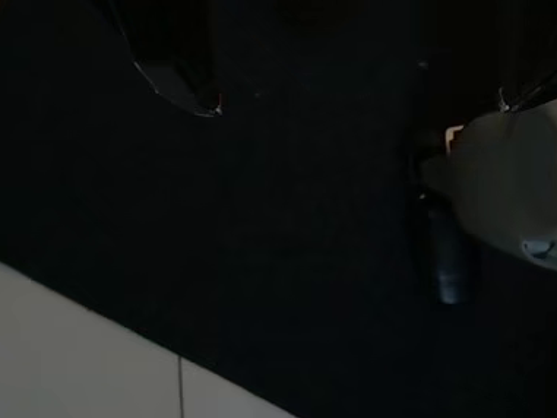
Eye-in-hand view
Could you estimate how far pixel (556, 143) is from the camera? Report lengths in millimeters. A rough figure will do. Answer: Maybe 254 millimetres.
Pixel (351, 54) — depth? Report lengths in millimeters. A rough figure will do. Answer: 634 millimetres or so.
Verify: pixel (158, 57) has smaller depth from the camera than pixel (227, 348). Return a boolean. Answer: true
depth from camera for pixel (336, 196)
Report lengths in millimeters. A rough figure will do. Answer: Estimated at 625 millimetres.
